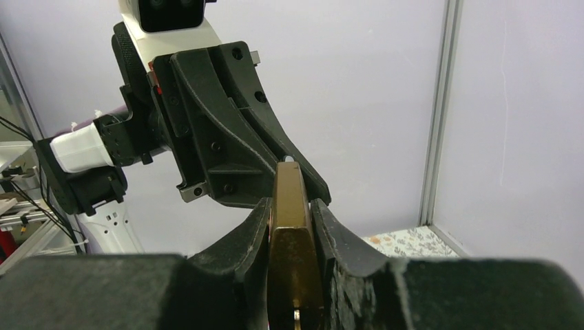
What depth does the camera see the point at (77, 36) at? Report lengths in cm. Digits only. 61.7
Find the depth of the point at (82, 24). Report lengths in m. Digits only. 0.612
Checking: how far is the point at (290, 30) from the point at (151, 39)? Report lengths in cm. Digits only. 57.7
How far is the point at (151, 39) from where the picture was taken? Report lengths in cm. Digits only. 18.7
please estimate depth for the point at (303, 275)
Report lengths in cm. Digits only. 9.0
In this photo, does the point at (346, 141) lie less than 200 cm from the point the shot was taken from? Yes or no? Yes.
